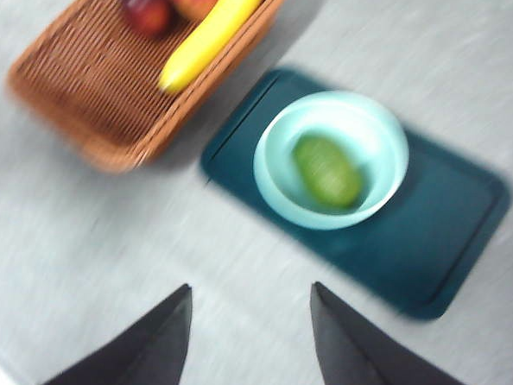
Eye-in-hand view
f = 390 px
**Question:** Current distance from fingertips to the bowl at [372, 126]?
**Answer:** The straight-line distance between the gripper tips and the bowl at [372, 126] is 262 millimetres.

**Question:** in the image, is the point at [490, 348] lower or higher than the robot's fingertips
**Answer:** In the image, the point at [490, 348] appears lower than the robot's fingertips.

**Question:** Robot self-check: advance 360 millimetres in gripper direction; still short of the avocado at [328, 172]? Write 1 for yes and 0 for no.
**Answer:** 0

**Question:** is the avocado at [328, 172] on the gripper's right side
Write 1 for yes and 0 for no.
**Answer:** 1

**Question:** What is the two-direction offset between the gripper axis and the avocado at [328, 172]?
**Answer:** The sideways and vertical offset from the gripper's axis to the avocado at [328, 172] is 66 millimetres to the right and 22 millimetres down.

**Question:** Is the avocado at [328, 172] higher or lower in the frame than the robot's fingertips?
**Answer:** In the frame, the avocado at [328, 172] appears higher than the robot's fingertips.

